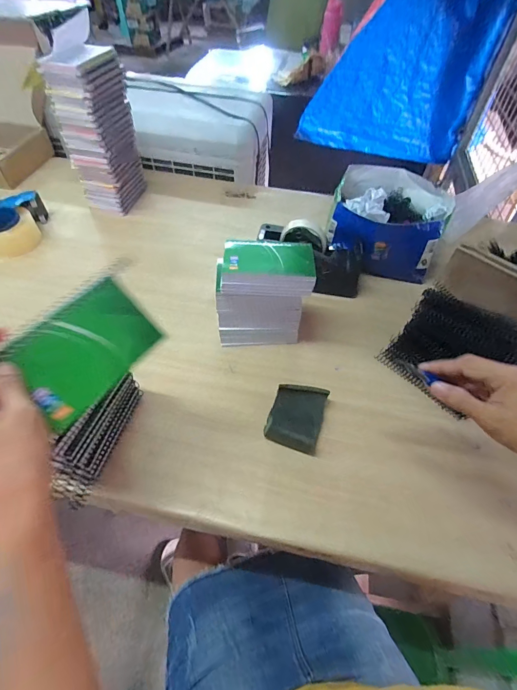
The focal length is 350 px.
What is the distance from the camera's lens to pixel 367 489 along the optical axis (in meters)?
0.45

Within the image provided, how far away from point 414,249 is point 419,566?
52.3 centimetres

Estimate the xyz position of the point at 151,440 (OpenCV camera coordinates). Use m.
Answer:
(-0.148, 0.132, 0.479)

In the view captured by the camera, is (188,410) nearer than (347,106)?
Yes

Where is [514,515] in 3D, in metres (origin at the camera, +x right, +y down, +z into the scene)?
(0.337, 0.224, 0.457)

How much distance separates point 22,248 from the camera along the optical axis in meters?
0.75

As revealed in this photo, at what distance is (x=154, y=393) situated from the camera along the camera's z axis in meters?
0.53

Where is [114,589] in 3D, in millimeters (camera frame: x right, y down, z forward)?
(-471, 799, 1135)

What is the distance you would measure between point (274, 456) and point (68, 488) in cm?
25.6

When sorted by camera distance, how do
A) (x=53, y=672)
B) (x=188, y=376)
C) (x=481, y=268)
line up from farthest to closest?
(x=481, y=268)
(x=188, y=376)
(x=53, y=672)

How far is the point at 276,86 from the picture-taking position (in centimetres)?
206.1

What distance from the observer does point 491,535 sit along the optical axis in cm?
43.5

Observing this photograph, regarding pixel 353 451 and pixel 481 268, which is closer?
pixel 353 451

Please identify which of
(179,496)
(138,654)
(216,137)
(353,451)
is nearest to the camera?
(179,496)

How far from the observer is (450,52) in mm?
1582

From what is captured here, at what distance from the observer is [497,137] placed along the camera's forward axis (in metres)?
1.60

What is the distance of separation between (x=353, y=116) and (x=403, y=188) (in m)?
1.36

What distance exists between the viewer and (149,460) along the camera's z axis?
0.46 metres

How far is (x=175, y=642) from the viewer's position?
534 millimetres

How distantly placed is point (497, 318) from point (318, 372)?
278mm

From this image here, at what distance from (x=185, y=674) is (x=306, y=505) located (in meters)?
0.30

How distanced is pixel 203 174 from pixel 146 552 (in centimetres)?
127.2

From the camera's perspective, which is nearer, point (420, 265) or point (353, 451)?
point (353, 451)
